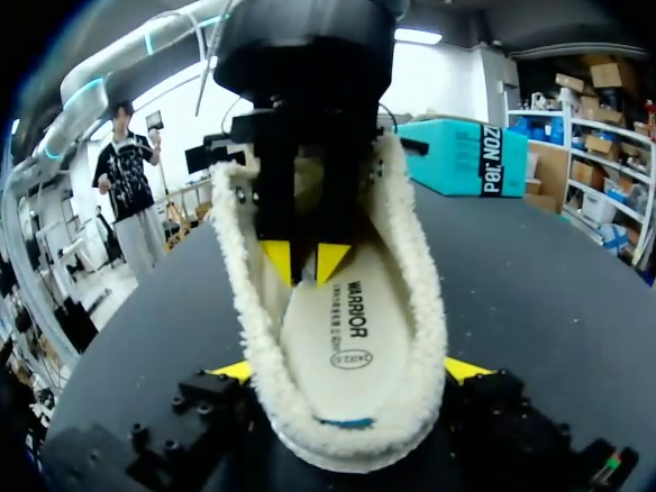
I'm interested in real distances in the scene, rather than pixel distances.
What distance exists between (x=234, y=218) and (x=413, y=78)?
4.003m

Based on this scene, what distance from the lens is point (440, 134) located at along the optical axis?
0.355m

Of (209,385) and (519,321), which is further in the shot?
(519,321)

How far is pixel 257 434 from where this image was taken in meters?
0.072

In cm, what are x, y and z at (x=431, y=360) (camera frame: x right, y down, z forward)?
(3.2, 3.5, 6.2)

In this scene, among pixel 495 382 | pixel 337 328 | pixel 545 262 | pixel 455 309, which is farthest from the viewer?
pixel 545 262

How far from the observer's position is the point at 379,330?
0.096 meters

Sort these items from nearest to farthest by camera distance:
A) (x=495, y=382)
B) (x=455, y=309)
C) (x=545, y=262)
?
(x=495, y=382) < (x=455, y=309) < (x=545, y=262)

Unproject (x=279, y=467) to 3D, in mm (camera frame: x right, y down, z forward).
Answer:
(-23, 87, 61)

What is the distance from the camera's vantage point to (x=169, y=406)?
8.9cm

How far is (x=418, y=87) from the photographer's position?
9.435 feet

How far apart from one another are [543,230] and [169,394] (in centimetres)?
44.1

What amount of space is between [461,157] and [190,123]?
152.50 inches

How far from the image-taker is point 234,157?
298.0 centimetres

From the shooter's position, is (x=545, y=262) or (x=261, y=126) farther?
(x=545, y=262)

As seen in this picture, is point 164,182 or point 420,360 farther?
point 164,182

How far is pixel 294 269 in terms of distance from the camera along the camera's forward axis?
6.16 inches

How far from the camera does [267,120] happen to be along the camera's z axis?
11.1cm

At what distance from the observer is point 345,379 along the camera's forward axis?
7.4 centimetres

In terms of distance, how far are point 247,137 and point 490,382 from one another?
15.7 centimetres

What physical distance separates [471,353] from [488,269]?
101 mm

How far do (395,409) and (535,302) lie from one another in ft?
0.489

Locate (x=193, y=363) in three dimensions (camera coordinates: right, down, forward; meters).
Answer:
(-0.089, 0.072, 0.120)
